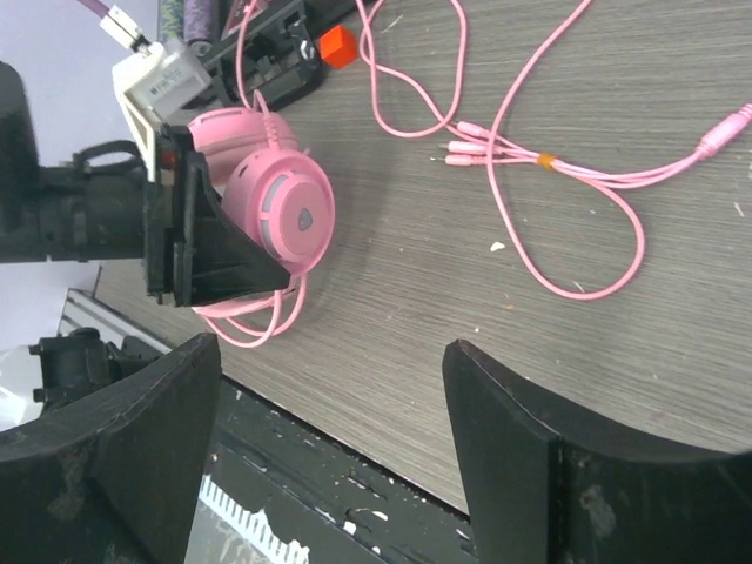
Query: If this photo were flipped upside down, would the small orange block at [337, 41] appear below the pink headphones?
Result: yes
Query: Would a line sliding down from the top of the photo reach the small orange block at [337, 41] before the pink headphones?
Result: yes
